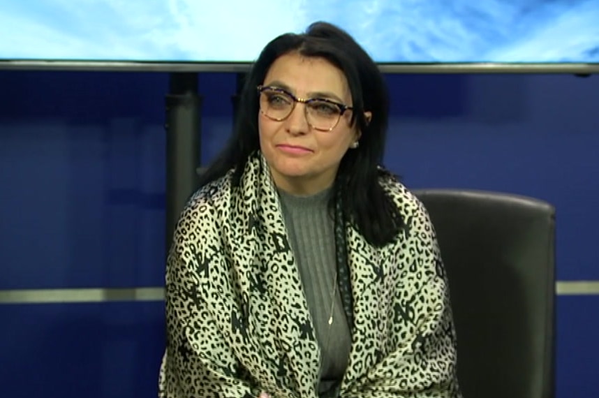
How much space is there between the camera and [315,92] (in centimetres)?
331

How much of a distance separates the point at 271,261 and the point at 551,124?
8.23 feet

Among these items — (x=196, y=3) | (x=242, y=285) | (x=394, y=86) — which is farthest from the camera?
(x=394, y=86)

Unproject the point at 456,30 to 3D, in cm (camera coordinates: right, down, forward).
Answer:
(38, -41, 487)

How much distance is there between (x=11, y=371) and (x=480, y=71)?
61.6 inches

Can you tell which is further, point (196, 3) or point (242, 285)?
point (196, 3)

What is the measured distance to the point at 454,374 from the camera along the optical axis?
3.54 metres

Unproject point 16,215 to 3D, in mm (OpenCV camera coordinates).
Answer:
(-754, 44, 5371)

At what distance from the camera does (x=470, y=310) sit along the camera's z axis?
3.76 meters

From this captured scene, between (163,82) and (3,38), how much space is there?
0.88 m

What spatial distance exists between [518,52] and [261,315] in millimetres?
1782

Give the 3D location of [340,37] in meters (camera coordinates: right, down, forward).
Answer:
(0.07, -0.28, 3.44)

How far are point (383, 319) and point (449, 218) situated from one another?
41 centimetres

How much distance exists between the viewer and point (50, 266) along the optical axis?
5.43 meters

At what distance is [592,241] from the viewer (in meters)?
5.83

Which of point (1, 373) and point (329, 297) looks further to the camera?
point (1, 373)

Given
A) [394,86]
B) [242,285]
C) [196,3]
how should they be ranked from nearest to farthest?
[242,285] → [196,3] → [394,86]

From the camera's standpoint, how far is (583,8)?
4.99 meters

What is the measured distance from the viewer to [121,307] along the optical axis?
5.52 metres

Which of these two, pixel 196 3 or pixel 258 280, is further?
pixel 196 3

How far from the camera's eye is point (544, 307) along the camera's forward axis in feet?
11.8

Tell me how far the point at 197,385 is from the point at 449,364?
1.61 feet

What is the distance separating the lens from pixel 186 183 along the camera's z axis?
472 centimetres
